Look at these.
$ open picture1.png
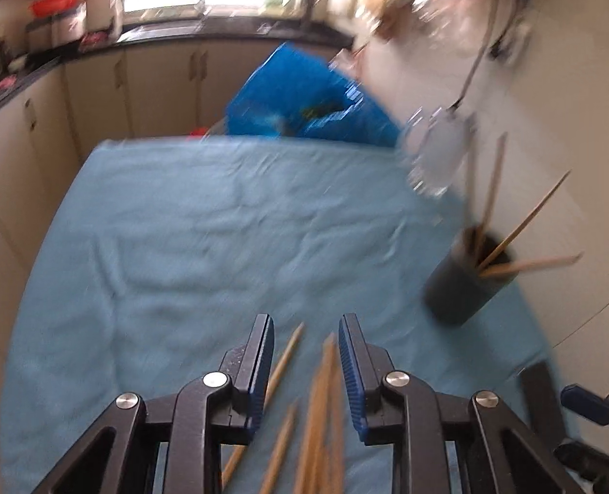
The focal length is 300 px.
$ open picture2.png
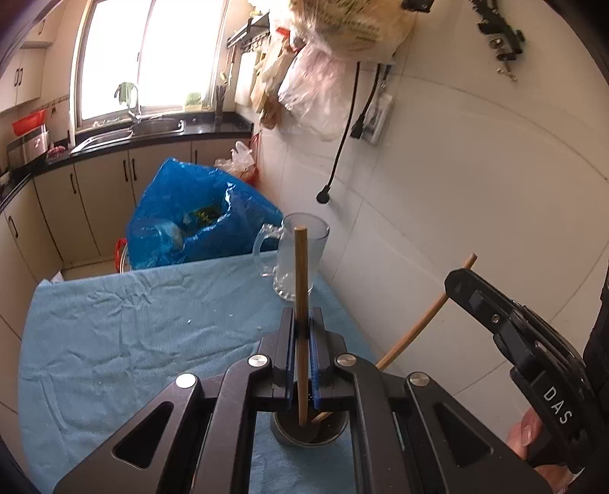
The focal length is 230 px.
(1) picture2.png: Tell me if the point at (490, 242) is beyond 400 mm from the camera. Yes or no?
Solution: no
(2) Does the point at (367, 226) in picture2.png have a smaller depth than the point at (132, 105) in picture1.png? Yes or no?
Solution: yes
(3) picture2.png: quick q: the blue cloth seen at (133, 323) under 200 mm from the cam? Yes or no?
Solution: no
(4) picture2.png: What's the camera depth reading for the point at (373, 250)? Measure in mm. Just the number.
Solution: 509
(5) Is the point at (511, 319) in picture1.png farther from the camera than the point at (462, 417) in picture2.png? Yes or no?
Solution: yes
